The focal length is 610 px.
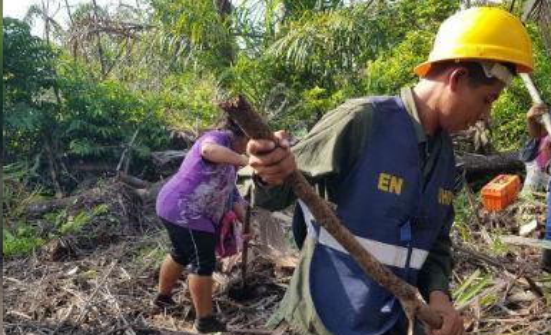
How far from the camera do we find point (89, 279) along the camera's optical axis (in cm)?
601

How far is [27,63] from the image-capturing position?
10882 millimetres

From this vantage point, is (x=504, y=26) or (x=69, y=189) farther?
(x=69, y=189)

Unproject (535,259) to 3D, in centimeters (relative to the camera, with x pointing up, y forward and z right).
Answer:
(-84, 535, 239)

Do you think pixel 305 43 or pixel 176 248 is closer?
pixel 176 248

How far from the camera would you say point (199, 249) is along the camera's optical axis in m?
4.50

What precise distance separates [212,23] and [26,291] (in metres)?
6.46

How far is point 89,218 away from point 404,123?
6656 mm

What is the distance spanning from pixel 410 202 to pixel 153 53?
11.6 metres

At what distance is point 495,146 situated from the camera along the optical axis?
8.32 metres

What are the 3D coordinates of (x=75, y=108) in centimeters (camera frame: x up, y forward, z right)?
(104, 1124, -354)

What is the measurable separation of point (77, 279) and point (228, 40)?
6.19m

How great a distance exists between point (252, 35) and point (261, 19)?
0.37 meters

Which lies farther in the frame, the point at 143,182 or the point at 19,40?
the point at 19,40

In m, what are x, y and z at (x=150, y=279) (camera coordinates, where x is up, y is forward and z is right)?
(-1.08, 5.87, -1.18)

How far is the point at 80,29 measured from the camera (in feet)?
51.8

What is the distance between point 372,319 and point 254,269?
146 inches

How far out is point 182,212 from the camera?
4374 millimetres

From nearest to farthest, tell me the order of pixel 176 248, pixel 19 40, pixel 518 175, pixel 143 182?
1. pixel 176 248
2. pixel 518 175
3. pixel 143 182
4. pixel 19 40

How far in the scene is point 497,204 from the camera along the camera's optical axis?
6618 mm

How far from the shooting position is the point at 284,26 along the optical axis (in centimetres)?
1097

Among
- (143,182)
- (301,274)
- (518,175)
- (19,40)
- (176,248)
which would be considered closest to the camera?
(301,274)

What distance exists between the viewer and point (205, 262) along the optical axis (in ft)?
14.8
